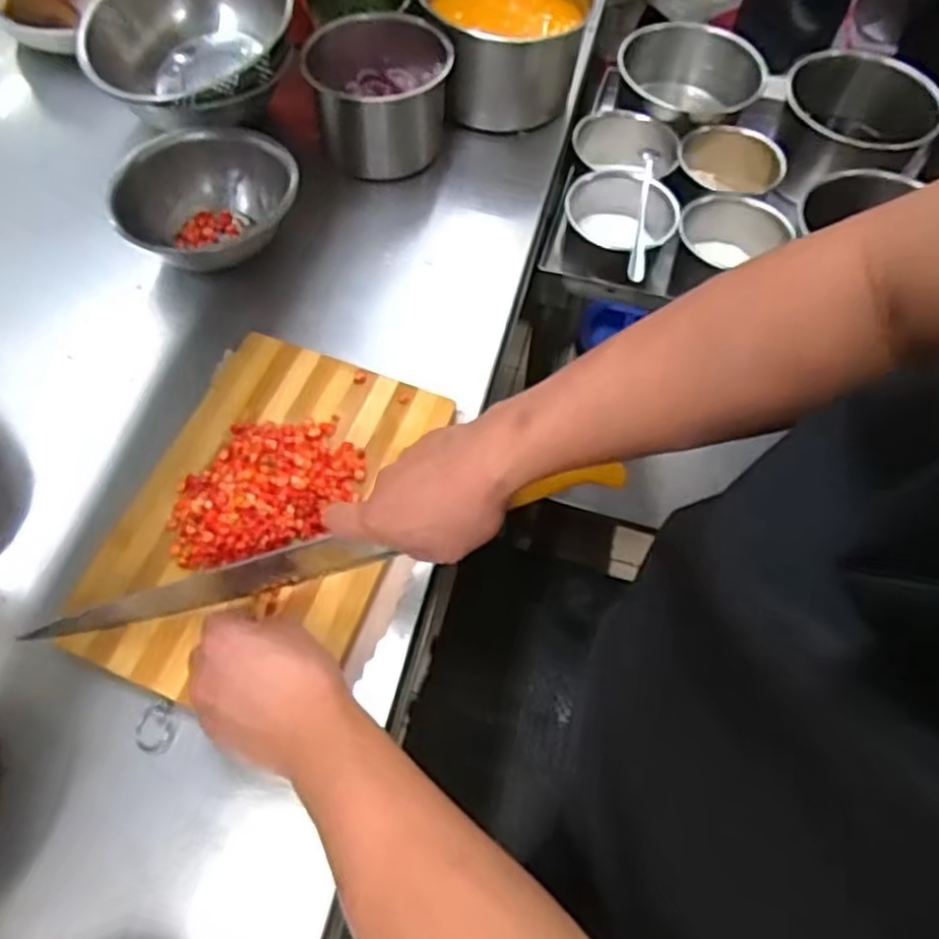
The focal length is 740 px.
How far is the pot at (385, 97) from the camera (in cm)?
81.3
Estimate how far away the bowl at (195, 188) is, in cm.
72.0
